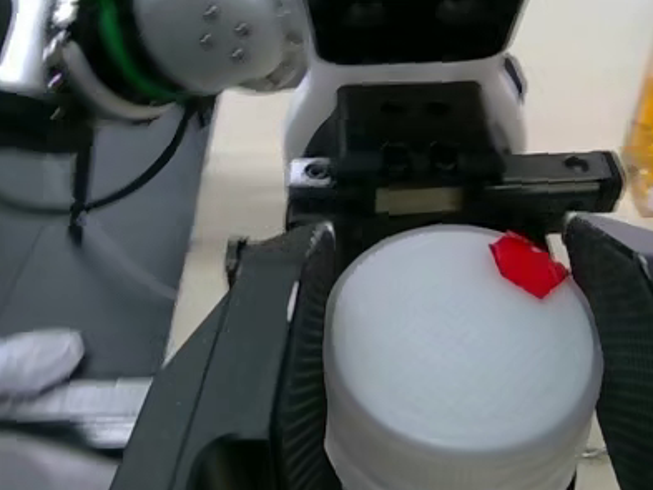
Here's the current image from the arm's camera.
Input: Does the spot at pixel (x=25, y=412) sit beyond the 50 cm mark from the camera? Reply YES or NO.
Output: YES
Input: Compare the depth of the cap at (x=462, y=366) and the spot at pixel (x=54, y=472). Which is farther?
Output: spot at pixel (x=54, y=472)
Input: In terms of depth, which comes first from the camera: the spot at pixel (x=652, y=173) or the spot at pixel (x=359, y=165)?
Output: spot at pixel (x=359, y=165)
